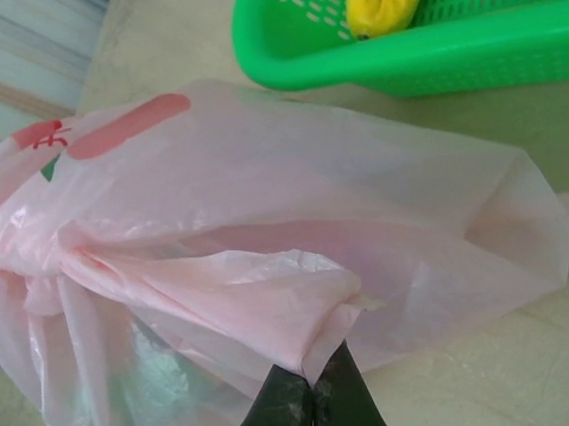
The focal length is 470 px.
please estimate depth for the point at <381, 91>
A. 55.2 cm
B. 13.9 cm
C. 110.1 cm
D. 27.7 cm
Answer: D
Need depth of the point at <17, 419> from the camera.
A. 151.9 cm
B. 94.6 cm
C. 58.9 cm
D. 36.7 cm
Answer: C
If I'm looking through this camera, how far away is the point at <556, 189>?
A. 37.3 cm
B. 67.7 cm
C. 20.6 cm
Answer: C
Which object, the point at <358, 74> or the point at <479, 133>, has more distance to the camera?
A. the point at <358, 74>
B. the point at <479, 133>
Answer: B
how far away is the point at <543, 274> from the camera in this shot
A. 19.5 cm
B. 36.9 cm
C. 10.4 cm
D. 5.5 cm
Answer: A
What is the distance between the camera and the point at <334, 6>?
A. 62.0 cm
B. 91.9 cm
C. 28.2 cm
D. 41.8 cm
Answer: C
